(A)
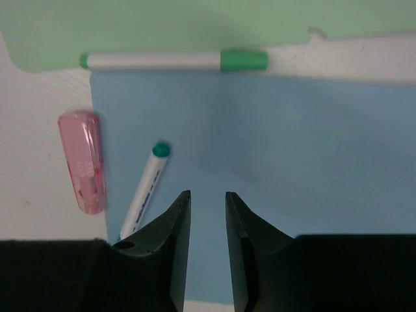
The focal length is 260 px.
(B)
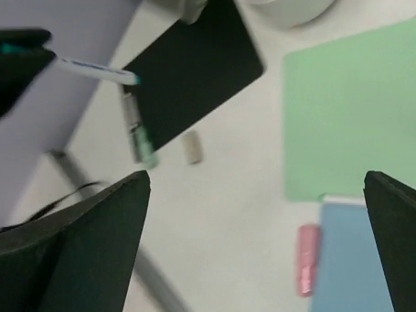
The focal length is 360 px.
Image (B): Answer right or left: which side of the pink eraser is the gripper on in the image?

Left

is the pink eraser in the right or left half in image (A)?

Left

